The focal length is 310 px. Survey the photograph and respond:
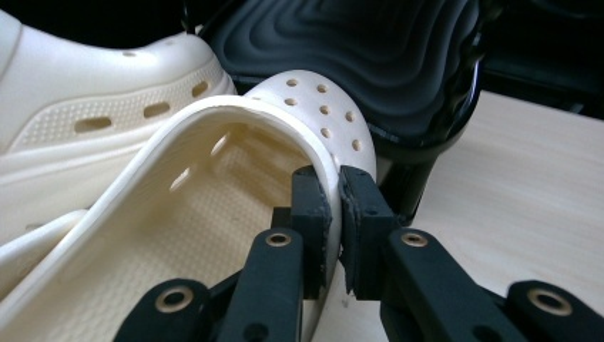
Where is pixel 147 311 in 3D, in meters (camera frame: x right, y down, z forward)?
(-0.027, 0.024, 0.053)

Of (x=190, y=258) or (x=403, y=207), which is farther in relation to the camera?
(x=403, y=207)

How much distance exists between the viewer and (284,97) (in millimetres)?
172

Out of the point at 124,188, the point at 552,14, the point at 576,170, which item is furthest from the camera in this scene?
the point at 552,14

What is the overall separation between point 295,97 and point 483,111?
0.415 metres

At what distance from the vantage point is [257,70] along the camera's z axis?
28.6 centimetres

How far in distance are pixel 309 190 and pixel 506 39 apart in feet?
4.715

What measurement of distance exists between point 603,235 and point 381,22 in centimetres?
30.8

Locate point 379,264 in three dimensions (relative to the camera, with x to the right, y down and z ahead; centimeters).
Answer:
(1.9, 2.3, 7.7)

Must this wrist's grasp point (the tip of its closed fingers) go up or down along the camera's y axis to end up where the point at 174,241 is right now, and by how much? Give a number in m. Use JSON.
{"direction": "down", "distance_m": 0.030}

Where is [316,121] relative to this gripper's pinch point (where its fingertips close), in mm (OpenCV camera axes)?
(-1, -32, 51)

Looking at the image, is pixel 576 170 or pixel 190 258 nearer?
pixel 190 258

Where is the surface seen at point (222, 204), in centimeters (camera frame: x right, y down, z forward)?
(-4.6, 2.0, 18.1)

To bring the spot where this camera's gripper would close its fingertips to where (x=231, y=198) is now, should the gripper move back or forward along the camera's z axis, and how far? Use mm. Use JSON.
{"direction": "forward", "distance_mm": 72}

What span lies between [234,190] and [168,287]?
0.421 ft

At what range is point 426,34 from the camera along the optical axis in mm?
293

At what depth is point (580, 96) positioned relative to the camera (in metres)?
1.048

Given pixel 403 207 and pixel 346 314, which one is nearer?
pixel 346 314

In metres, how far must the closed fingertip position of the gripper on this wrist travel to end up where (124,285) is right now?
0.093

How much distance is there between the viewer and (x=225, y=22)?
1.092 ft

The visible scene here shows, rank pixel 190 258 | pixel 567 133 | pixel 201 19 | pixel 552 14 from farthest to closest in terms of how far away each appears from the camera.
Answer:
pixel 552 14 > pixel 567 133 > pixel 201 19 > pixel 190 258

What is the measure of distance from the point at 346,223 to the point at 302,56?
24.5cm

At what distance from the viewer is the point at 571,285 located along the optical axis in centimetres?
26.7

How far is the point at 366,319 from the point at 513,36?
1.344 meters

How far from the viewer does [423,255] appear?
0.064m

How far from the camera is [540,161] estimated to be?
39.1cm

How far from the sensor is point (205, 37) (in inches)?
12.52
